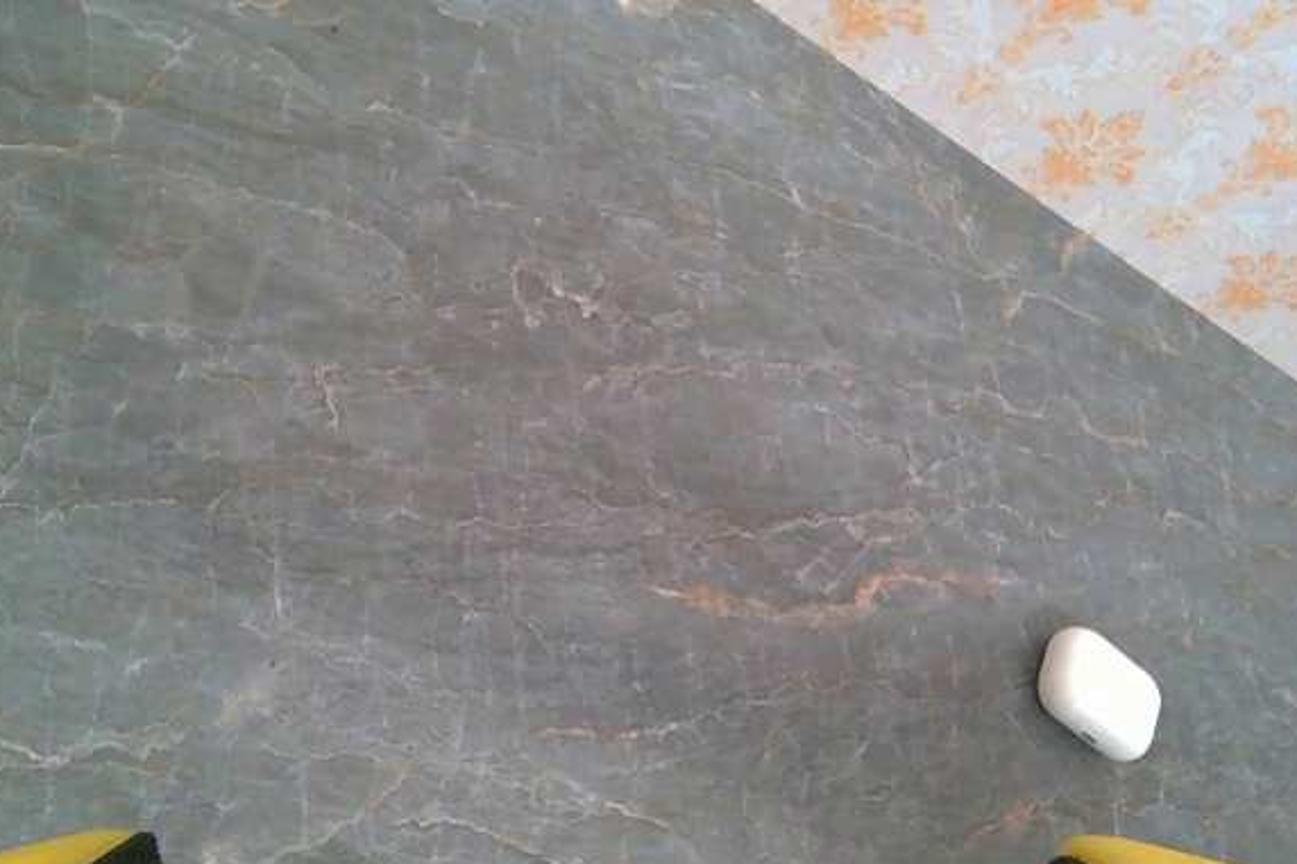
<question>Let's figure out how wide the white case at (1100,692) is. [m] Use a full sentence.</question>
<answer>The true width of the white case at (1100,692) is 0.060 metres.</answer>
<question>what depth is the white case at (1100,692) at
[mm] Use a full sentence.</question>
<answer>From the viewpoint of this photo, the white case at (1100,692) is 381 millimetres away.</answer>
